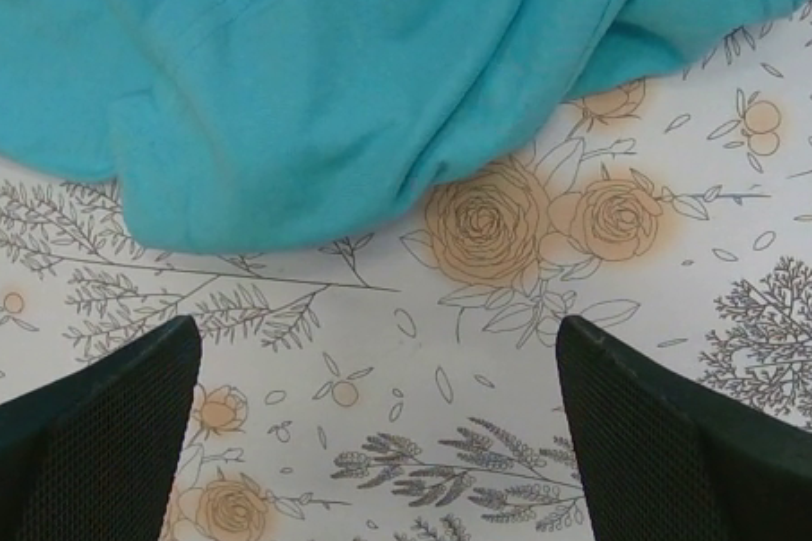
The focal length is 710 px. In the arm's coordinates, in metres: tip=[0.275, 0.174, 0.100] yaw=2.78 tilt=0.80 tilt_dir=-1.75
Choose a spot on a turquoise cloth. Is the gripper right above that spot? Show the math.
Turquoise cloth: at (280, 18)
Going straight down, the gripper lands at: (431, 277)
Gap right in the image: about -0.042 m
Gap up in the image: about 0.080 m
Image right, in the arm's axes = (cos(yaw), sin(yaw)) = (cos(2.78), sin(2.78)) = (-0.935, 0.354)
Image up, in the arm's axes = (-sin(yaw), cos(yaw)) = (-0.354, -0.935)
Move = gap right * image right + gap up * image up = -0.042 * (-0.935, 0.354) + 0.080 * (-0.354, -0.935) = (0.011, -0.090) m
Goal = tip + move = (0.275, 0.174) + (0.011, -0.090) = (0.286, 0.084) m
Distance to move = sqrt(0.011^2 + (-0.090)^2) = 0.091 m
Lined up (within 0.02 m)? 0.091 >= 0.02, so no
